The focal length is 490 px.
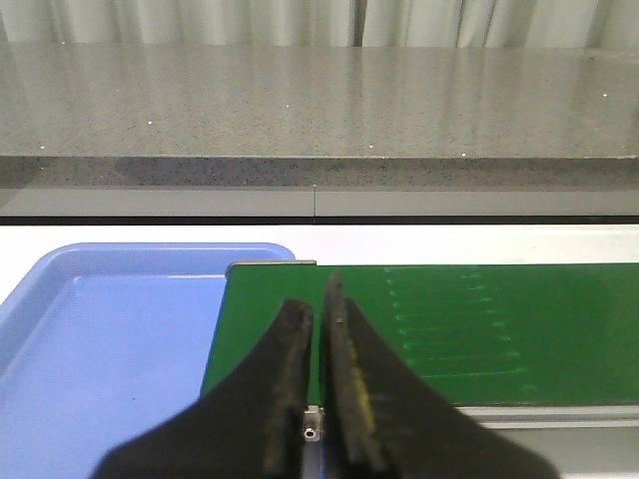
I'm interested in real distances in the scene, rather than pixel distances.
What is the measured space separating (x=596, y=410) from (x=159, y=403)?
0.308m

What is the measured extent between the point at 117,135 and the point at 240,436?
0.635 meters

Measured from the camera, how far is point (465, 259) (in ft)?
1.844

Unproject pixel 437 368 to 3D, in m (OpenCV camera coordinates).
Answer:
(0.079, 0.102, 0.332)

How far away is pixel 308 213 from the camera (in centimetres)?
62.3

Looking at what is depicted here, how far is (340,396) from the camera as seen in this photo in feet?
0.235

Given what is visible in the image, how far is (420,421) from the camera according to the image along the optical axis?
2.45 inches

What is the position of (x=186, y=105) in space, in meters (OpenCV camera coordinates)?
(-0.201, -0.168, 0.736)

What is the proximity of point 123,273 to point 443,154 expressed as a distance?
1.277ft

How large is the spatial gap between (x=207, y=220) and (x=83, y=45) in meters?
0.706

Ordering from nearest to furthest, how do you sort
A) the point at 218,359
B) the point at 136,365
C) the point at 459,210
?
the point at 218,359, the point at 136,365, the point at 459,210

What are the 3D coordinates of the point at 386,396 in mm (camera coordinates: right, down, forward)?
(9, 25, 68)

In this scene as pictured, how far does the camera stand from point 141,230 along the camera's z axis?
1.998ft

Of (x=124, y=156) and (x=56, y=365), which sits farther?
(x=124, y=156)

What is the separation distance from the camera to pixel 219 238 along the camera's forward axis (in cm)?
59.8

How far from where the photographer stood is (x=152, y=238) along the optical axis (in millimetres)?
594

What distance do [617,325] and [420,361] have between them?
0.156 metres

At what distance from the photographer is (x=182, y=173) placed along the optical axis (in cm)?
58.5

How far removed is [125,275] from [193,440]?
504mm

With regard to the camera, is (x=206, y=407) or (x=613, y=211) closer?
(x=206, y=407)

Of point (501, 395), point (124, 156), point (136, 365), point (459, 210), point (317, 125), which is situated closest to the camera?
point (501, 395)

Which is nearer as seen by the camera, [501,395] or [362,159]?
[501,395]

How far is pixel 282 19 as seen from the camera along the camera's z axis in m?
1.079
